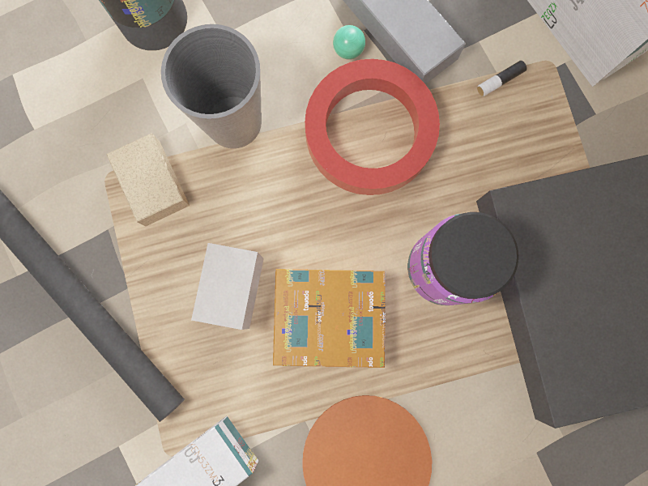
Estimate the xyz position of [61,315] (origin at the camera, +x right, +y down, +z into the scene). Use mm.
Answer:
(-215, 59, 470)

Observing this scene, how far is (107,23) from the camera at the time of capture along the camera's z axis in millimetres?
503

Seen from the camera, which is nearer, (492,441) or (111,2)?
(111,2)

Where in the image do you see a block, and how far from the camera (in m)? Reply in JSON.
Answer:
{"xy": [228, 287], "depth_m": 0.427}

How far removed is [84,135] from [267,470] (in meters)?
0.318

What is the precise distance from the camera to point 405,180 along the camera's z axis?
459 millimetres

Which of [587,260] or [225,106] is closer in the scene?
[587,260]

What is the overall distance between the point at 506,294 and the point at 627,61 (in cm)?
22.2

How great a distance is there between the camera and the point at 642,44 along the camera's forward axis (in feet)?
1.385

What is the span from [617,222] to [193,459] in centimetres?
36.3

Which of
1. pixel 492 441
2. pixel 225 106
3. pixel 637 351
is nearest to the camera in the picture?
pixel 637 351

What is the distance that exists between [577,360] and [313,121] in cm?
27.3

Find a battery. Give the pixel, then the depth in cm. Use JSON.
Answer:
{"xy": [501, 78], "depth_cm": 48.5}

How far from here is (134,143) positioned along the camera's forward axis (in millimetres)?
463

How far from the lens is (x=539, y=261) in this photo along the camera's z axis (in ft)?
1.420

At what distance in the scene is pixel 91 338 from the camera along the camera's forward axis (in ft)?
1.455

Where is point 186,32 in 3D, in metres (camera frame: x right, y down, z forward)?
(-0.094, -0.145, 0.394)

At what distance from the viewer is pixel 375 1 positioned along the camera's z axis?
0.473 m

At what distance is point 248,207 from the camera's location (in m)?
0.481
